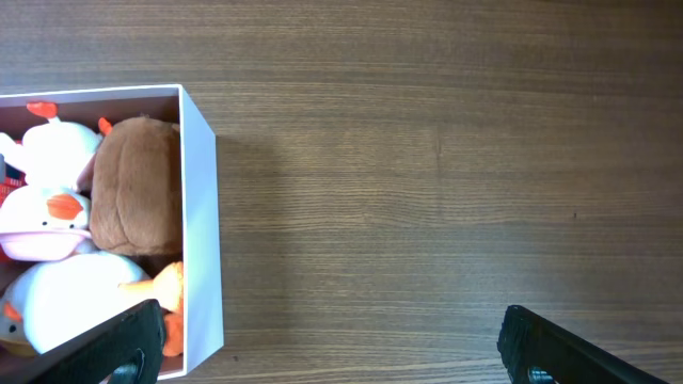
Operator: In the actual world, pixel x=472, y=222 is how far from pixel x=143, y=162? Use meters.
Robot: 0.28
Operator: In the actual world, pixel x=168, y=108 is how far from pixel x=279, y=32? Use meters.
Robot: 0.16
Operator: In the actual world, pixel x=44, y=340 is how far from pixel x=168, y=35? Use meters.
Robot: 0.29
